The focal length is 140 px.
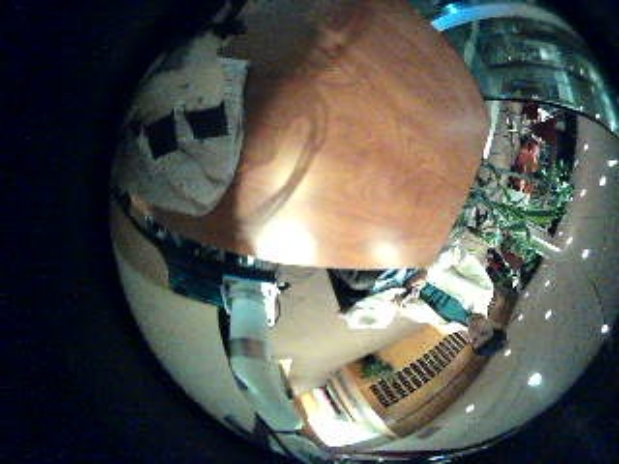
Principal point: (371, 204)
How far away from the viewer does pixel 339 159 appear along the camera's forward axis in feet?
0.683

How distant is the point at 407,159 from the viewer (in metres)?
0.268

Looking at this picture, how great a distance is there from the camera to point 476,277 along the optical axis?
2.247 ft

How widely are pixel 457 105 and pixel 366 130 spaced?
27.1 centimetres

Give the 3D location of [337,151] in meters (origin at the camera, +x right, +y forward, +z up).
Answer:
(-0.050, 0.203, 0.077)

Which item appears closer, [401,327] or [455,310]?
[455,310]

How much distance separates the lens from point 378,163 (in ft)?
0.792

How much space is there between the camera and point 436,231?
40.8 cm

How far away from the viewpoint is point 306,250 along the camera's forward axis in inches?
9.10

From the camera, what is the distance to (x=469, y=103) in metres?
0.304

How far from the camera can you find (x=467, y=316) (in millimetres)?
622

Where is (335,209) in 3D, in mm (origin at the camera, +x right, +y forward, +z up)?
(-59, 233, -9)

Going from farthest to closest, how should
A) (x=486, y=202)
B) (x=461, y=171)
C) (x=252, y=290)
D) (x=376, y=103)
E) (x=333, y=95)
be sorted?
(x=486, y=202)
(x=461, y=171)
(x=252, y=290)
(x=376, y=103)
(x=333, y=95)

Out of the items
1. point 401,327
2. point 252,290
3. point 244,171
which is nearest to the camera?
point 244,171

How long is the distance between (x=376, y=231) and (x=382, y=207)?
5.0 centimetres

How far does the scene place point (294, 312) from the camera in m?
1.219

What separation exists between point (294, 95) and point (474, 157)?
49.6cm

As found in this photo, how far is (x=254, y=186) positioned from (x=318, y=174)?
3.62 inches

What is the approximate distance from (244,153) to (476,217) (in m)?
1.160

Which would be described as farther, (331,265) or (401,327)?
(401,327)

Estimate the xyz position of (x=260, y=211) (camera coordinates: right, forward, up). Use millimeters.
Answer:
(-159, 176, -11)

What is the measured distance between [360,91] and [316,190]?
0.164m

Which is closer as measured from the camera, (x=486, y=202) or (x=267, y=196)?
(x=267, y=196)
